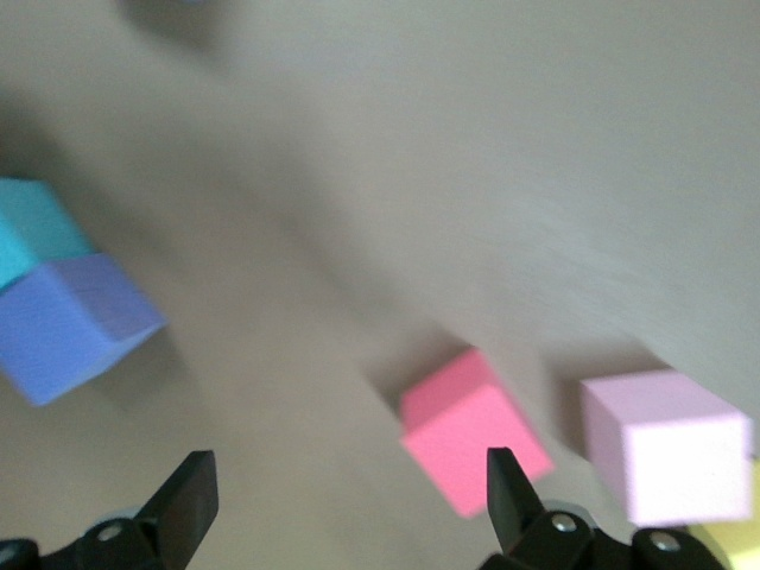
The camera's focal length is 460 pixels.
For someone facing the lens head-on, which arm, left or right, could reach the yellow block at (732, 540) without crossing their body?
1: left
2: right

1

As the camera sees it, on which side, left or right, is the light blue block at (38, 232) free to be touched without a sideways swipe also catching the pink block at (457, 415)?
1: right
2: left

2

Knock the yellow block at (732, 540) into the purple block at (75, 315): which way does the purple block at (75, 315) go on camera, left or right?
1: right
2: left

2

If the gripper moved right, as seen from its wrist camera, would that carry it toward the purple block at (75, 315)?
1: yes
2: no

2

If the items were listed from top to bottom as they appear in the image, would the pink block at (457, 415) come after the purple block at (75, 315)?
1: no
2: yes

2

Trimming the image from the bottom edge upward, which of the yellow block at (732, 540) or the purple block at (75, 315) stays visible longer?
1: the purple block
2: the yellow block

1

